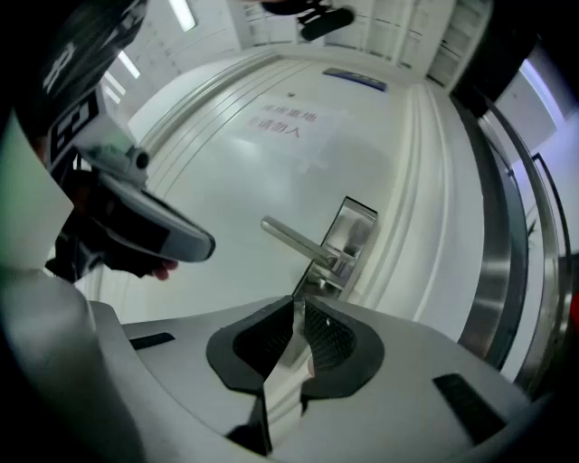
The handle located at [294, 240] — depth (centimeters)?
Approximately 17.4 cm.
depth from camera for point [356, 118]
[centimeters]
Approximately 29.1 cm.
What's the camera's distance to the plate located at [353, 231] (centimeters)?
Approximately 23.3 cm.
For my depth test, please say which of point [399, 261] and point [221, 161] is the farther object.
Point [221, 161].
